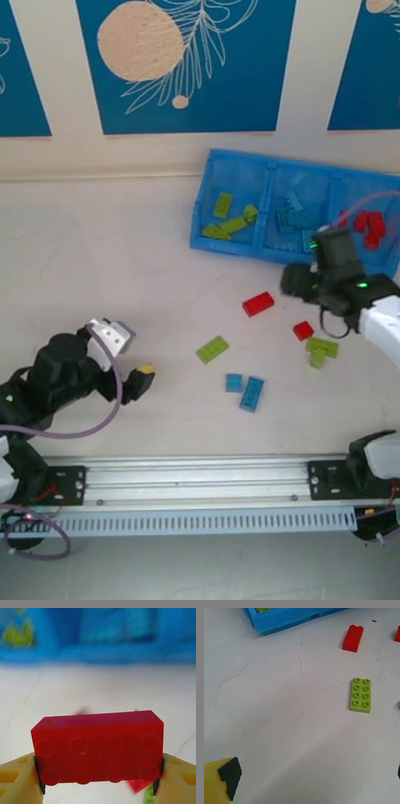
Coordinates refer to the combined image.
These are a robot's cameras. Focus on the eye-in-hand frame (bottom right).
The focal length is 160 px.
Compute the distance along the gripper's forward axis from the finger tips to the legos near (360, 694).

The legos near (360, 694): 7.0 inches.

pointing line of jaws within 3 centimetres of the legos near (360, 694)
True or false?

False.

